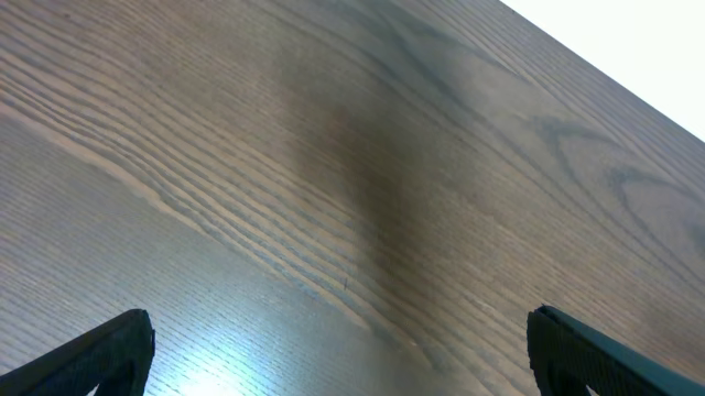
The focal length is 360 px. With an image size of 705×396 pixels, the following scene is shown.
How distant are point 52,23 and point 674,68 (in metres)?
0.567

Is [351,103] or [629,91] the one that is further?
[629,91]

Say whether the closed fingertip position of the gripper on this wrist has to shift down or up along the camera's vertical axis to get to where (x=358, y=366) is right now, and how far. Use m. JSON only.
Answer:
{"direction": "down", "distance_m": 0.104}

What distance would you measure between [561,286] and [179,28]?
16.52 inches

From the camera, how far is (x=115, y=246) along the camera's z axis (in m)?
0.270

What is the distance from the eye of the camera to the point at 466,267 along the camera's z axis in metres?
0.323

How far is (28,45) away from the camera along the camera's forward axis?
28.0cm

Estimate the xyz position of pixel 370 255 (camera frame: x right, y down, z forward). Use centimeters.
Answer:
(1.4, 4.9, 30.7)

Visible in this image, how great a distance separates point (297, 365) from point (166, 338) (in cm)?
10.2

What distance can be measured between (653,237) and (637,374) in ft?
1.346

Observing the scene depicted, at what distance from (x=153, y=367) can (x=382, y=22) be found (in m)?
0.342

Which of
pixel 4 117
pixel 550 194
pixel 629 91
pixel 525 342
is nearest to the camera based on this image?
pixel 525 342

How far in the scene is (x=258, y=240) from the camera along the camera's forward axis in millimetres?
291

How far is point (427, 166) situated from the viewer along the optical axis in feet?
1.084

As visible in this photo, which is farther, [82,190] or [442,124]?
[442,124]

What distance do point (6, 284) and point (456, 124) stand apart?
382 millimetres

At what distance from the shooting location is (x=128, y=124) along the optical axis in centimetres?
28.5

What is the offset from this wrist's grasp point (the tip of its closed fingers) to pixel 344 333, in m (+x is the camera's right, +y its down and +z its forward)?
(-0.008, 0.077, 0.198)

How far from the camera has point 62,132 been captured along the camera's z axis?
275mm

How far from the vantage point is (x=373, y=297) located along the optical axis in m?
0.302

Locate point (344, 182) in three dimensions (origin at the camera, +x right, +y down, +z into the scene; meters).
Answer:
(-0.009, -0.015, 0.312)

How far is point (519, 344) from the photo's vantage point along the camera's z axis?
0.091m

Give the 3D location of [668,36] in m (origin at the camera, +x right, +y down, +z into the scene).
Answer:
(0.292, -0.151, 0.330)

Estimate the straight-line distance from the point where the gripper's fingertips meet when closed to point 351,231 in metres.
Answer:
0.212

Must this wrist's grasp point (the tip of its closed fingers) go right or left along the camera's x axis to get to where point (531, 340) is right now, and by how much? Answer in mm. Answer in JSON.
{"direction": "right", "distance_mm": 43}

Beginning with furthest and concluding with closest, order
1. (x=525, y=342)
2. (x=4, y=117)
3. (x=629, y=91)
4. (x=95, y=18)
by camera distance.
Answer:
(x=629, y=91) → (x=95, y=18) → (x=4, y=117) → (x=525, y=342)

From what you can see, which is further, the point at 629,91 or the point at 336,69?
the point at 629,91
